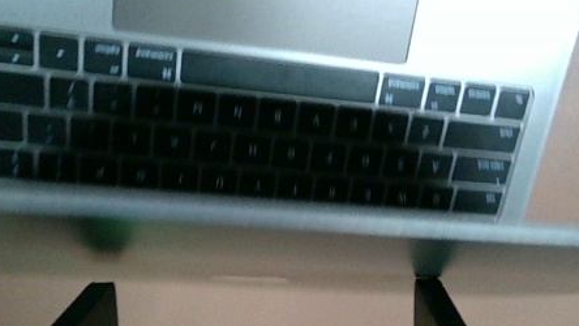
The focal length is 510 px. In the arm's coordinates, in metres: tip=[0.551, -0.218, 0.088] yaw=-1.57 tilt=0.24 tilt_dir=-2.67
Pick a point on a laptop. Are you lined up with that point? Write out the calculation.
Laptop: pixel (163, 8)
Going straight down, the gripper lands at: (258, 174)
Error right in the picture ≈ -0.037 m
Error up in the picture ≈ 0.082 m
Picture right, in the arm's axes = (cos(yaw), sin(yaw)) = (cos(-1.57), sin(-1.57)) = (0.001, -1.000)
Picture up, in the arm's axes = (-sin(yaw), cos(yaw)) = (1.000, 0.001)
Move = error right · picture right + error up · picture up = -0.037 · (0.001, -1.000) + 0.082 · (1.000, 0.001) = (0.082, 0.037) m
Target = tip + move = (0.551, -0.218) + (0.082, 0.037) = (0.633, -0.181) m
Length of the move = √(0.082² + 0.037²) = 0.090 m
Lined up (within 0.02 m)? 0.090 ≥ 0.02, so no
